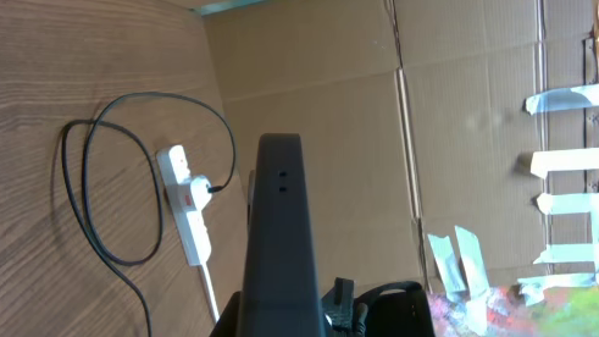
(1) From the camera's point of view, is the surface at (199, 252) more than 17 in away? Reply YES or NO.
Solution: YES
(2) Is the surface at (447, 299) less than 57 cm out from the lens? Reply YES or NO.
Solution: NO
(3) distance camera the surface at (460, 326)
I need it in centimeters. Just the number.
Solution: 111.8
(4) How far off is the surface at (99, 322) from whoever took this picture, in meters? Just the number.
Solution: 0.433
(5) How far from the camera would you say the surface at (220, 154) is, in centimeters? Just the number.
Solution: 92.6
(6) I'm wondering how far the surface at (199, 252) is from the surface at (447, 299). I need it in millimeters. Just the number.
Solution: 745
